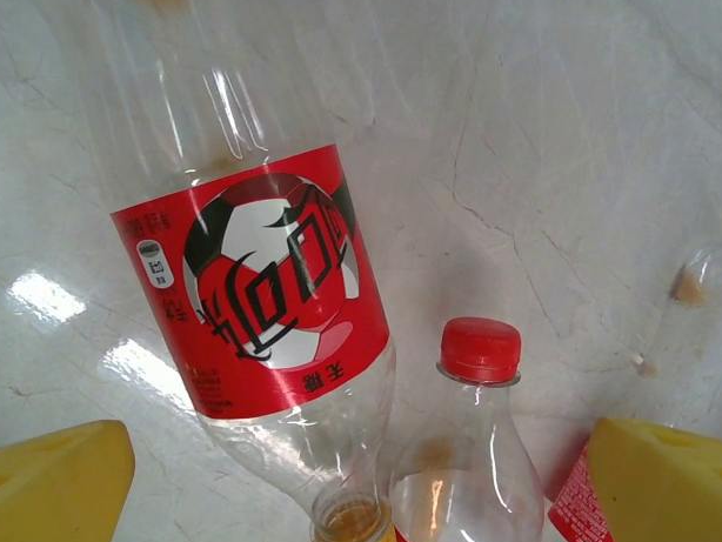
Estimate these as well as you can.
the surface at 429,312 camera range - 20.7 centimetres
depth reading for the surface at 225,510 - 19.8 centimetres
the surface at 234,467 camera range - 19.6 centimetres
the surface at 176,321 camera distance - 12.2 centimetres
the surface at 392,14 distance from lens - 17.9 centimetres
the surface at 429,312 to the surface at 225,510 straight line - 12.4 centimetres
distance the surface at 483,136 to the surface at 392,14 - 6.2 centimetres
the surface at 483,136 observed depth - 19.8 centimetres
